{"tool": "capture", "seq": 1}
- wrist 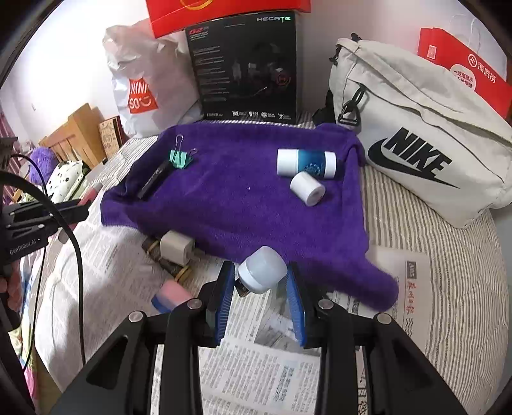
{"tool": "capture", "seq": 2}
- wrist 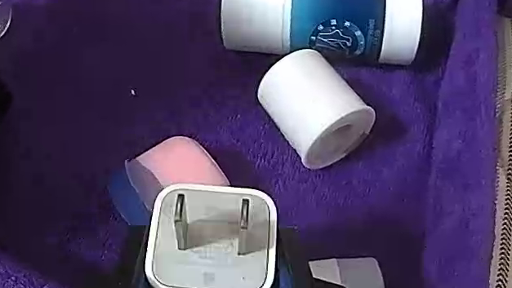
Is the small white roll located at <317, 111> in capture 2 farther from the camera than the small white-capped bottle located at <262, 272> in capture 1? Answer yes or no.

Yes

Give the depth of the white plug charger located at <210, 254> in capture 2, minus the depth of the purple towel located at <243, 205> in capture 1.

-5.3 in

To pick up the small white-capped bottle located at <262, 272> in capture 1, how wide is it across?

0.9 in

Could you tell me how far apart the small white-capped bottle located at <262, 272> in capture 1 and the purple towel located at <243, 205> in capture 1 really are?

5.6 in

